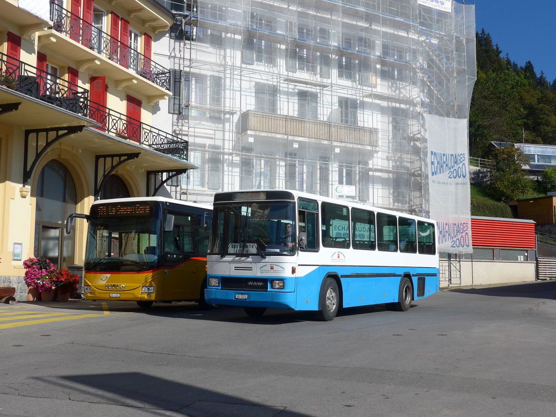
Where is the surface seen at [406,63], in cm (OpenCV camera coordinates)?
(720, -813, 3434)

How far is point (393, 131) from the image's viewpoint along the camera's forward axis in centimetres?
3416

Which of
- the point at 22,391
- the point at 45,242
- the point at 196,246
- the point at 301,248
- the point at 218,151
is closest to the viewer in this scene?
the point at 22,391

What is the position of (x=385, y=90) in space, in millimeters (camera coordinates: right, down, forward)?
(6042, -6669, 34438)

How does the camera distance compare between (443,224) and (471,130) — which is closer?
(443,224)

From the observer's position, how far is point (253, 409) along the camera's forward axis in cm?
561

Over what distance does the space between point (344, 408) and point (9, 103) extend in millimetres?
14738

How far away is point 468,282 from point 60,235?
24.1m

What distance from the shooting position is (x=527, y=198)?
58.6m

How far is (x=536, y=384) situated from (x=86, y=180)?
742 inches

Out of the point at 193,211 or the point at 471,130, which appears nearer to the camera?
the point at 193,211

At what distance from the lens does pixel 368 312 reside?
17203mm

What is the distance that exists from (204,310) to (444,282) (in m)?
21.1

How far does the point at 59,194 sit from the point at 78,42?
549 centimetres

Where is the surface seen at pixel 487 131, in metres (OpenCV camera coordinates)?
(24.03, -8.84, 70.06)

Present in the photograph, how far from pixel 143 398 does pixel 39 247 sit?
16.3 metres

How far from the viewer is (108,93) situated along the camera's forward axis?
2406cm

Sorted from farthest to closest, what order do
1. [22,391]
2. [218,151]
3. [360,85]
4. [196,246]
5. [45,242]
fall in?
[360,85] → [218,151] → [45,242] → [196,246] → [22,391]

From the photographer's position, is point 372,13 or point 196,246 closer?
point 196,246

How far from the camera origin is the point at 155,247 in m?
15.2

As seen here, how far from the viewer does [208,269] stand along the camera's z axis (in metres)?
13.6

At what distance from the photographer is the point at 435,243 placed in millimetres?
20594

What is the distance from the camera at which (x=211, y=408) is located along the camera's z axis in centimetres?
561
